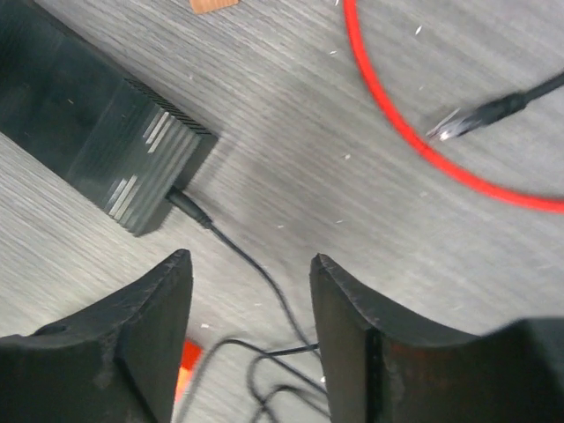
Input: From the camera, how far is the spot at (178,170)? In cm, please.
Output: 19.0
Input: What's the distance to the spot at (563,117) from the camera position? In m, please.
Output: 0.195
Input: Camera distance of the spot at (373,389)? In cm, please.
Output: 6.7
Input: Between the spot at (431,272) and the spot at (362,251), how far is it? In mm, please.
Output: 39
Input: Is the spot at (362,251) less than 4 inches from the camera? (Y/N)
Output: N
